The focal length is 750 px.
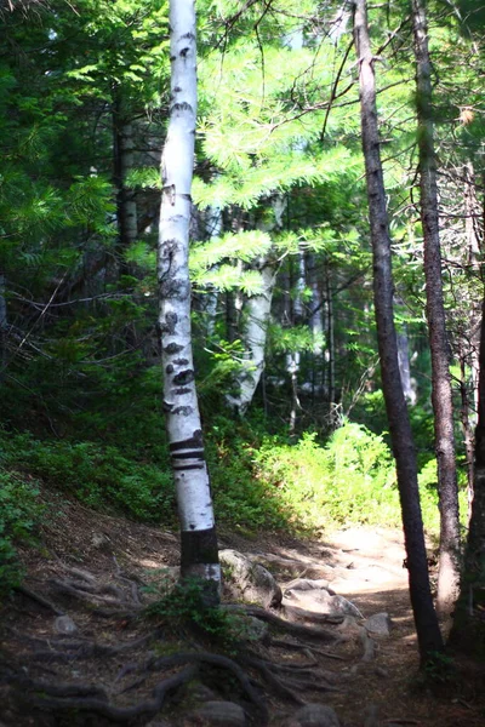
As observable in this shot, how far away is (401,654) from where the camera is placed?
7789 millimetres

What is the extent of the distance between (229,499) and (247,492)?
0.78 m

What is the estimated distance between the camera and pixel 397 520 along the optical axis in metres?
15.2

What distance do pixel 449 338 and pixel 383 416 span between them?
10.3m

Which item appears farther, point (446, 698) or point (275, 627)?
point (275, 627)

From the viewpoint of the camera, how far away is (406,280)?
12648 millimetres

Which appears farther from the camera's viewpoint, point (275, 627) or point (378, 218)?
point (275, 627)

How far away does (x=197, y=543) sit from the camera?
641 cm

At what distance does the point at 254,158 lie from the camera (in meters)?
14.2

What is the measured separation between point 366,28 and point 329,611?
6.54 m

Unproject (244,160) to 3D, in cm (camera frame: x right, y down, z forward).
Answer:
(3, -324, 1202)

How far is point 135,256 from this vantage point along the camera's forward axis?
1195cm

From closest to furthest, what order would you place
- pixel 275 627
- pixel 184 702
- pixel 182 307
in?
pixel 184 702 → pixel 182 307 → pixel 275 627

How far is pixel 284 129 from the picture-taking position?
12.4 meters

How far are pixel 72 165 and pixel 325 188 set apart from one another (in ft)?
17.0

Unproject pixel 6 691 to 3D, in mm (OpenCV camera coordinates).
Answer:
(-1540, 2141, 4918)

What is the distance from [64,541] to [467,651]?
4607 mm

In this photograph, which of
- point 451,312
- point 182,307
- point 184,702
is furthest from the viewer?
point 451,312

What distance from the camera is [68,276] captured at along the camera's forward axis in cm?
1585

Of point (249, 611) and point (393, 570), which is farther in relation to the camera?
point (393, 570)

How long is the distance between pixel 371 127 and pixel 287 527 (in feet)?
28.2

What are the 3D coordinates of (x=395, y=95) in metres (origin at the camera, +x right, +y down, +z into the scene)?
(2.58, -4.51, 12.65)

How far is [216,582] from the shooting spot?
6.46m
